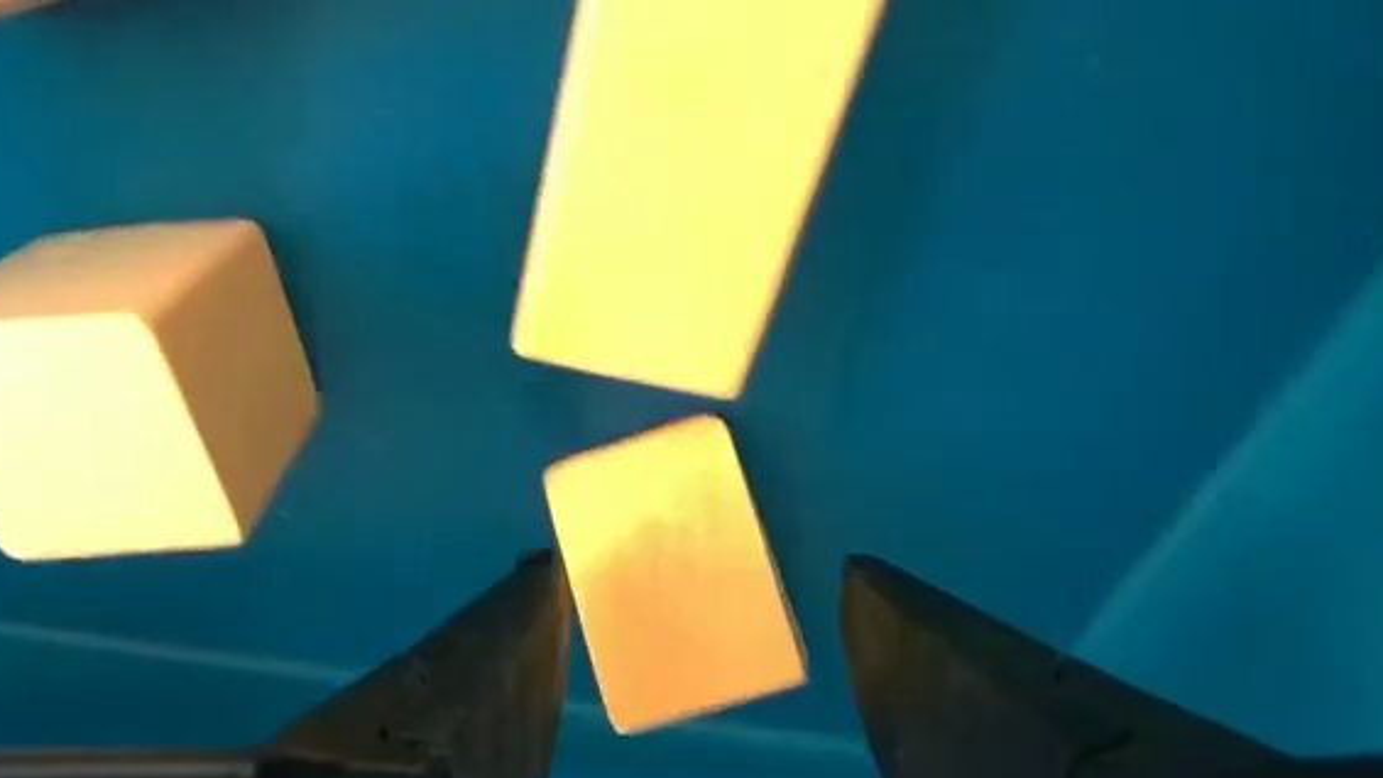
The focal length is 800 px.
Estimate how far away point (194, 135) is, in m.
0.10
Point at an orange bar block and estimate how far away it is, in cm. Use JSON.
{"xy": [708, 81], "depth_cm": 7.7}
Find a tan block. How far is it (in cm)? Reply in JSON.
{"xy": [99, 382], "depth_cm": 8.6}
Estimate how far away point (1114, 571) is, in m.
0.15
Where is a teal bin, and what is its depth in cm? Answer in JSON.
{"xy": [1073, 412], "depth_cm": 13.1}
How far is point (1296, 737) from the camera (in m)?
0.12
